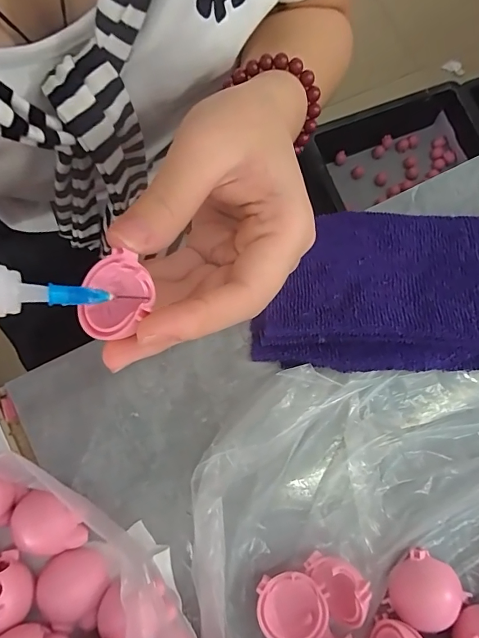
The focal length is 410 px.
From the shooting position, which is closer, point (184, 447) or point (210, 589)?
point (210, 589)

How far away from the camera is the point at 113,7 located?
0.646 feet

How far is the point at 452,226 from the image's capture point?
0.717 feet

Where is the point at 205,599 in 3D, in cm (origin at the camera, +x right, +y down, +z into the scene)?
(-1.4, 11.7, 16.4)

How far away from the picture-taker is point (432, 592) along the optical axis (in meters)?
0.16

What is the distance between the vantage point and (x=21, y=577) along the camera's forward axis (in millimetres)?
170

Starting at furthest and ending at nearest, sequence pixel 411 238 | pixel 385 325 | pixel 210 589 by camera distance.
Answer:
pixel 411 238 → pixel 385 325 → pixel 210 589

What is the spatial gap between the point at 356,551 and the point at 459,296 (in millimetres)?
133

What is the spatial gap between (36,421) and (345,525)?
15.8 centimetres

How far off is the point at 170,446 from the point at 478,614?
155mm

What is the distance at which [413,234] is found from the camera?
0.22 metres

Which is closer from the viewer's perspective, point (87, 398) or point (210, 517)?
point (210, 517)

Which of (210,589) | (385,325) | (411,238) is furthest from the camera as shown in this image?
(411,238)

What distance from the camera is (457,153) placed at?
1041mm

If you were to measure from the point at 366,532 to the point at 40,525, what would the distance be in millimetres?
146

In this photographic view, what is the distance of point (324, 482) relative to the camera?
19.2 cm

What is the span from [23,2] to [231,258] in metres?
0.17

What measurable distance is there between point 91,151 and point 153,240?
103 mm

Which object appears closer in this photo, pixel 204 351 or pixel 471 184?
pixel 204 351

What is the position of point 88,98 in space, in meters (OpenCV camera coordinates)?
(-0.074, -0.107, 0.219)

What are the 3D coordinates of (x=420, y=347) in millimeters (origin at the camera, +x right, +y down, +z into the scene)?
(89, 15, 196)

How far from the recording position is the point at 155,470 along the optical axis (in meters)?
0.20

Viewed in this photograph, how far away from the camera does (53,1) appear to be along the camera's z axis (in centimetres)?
22.7
